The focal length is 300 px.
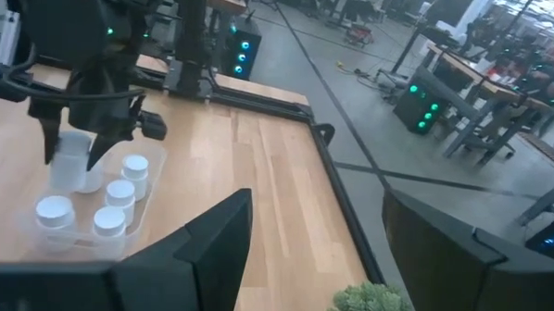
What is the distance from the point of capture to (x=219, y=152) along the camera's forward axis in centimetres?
69.2

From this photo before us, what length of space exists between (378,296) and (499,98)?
3.54 metres

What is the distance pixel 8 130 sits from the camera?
0.54 m

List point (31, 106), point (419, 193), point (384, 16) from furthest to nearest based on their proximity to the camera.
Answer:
1. point (384, 16)
2. point (419, 193)
3. point (31, 106)

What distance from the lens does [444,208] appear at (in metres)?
2.53

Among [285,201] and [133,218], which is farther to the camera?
[285,201]

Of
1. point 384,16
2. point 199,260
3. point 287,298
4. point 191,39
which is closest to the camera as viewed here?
point 199,260

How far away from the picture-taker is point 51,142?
0.35m

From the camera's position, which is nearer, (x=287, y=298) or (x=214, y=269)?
(x=214, y=269)

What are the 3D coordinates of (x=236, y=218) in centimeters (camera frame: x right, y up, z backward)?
(-1.1, -1.8, -8.5)

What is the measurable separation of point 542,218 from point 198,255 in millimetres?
3758

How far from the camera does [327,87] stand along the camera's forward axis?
152.37 inches

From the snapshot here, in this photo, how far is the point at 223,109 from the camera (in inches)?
33.23

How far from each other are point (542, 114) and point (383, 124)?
1.68 meters

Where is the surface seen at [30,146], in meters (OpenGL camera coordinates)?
(-0.431, 0.015, -0.527)

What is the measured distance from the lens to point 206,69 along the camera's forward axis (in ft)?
2.65

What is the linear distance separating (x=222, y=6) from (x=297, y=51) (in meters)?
2.82

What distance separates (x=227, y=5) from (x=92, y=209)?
5.750ft

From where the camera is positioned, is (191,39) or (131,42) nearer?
(131,42)

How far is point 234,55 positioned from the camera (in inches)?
113.10

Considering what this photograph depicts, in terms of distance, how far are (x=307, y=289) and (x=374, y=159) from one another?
2.48 metres

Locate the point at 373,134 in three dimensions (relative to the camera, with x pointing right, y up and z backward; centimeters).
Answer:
(105.6, 22.8, -323.5)

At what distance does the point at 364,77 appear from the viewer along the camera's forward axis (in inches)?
184.84
